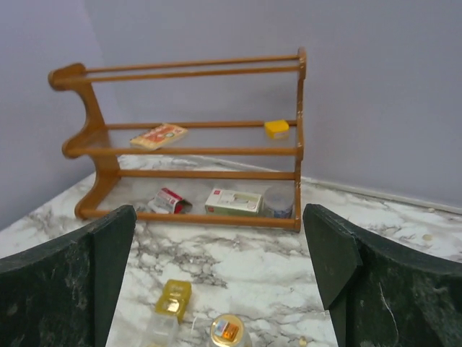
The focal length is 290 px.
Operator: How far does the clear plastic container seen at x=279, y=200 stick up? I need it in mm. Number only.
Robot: 59
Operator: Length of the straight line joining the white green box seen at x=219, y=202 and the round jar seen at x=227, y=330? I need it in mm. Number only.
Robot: 303
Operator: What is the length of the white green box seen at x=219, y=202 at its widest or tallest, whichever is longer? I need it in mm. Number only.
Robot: 113
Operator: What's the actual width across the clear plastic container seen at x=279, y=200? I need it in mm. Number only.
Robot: 59
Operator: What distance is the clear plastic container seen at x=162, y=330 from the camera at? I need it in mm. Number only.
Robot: 394
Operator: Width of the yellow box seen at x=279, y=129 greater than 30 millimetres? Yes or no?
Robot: yes
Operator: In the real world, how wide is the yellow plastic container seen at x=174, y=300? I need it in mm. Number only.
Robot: 44
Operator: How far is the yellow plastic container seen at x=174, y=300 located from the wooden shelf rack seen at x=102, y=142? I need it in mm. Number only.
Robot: 384
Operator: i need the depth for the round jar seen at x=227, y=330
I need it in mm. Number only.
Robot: 311
